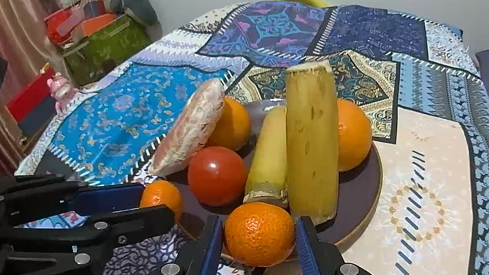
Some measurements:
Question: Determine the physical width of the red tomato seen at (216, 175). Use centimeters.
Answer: About 4.7 cm.

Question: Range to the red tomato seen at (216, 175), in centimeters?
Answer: About 18.2 cm.

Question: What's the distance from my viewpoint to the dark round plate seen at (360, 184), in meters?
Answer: About 0.193 m.

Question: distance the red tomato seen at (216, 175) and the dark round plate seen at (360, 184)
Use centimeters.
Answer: About 11.7 cm.

